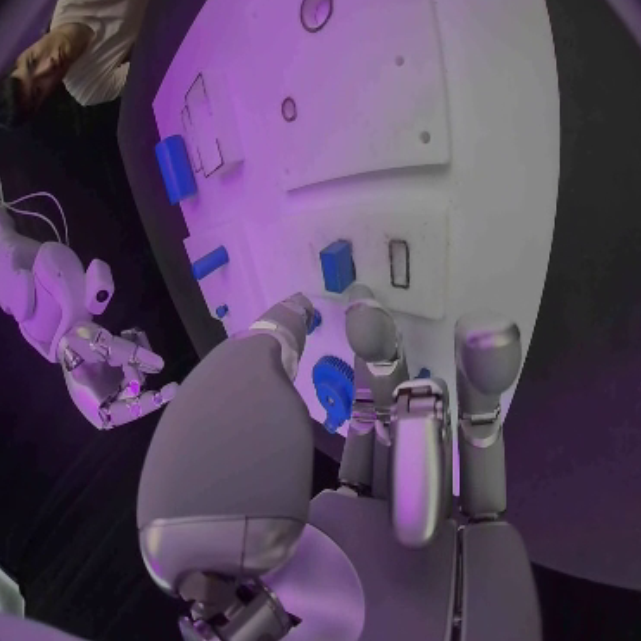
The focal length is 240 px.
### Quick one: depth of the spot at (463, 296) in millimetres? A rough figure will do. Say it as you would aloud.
One hundred thirteen millimetres.

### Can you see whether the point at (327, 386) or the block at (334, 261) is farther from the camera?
The point at (327, 386).

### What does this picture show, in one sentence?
It shows a robot hand above a white table with blue parts and boards with shaped holes, with another robot hand and a person to the left.

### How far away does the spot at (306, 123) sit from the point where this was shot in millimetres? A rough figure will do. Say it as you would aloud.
One hundred twenty millimetres.

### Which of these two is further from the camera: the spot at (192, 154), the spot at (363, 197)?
The spot at (192, 154).

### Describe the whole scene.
A metallic robot hand reaches over a pale table holding white boards with outlined holes and several blue parts, including blocks, a cylinder and a toothed wheel. Another robot hand is at the left, and a person's head and shoulder show in the top left corner. The surroundings are dark, and a purple tint covers much of the view.

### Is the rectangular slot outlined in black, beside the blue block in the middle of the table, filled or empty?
The slot is empty.

